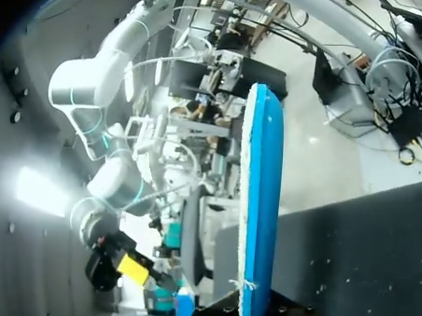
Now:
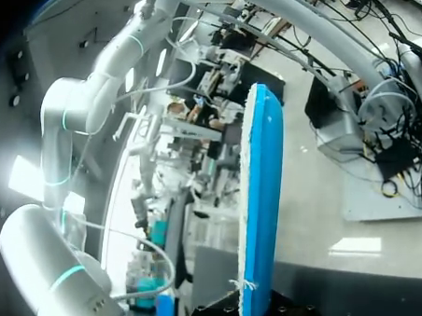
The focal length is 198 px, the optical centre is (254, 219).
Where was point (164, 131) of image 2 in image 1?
[171, 132]
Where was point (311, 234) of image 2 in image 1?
hidden
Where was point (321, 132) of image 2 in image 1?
[331, 108]
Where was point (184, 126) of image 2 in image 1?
[190, 125]
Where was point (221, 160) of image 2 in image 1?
[231, 156]
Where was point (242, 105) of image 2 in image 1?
[245, 100]
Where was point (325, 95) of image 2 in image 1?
[329, 72]
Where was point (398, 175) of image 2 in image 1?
[413, 142]
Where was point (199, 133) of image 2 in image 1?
[206, 131]
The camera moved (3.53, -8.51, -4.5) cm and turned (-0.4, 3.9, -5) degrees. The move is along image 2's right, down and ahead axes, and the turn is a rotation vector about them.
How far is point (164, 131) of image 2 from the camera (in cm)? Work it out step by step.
Same point in image 1: (171, 132)
Lens distortion: too large to triangulate
Depth ≈ 177.2 cm
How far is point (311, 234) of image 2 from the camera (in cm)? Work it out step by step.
Same point in image 1: hidden, so can't triangulate
Depth ≈ 121.8 cm
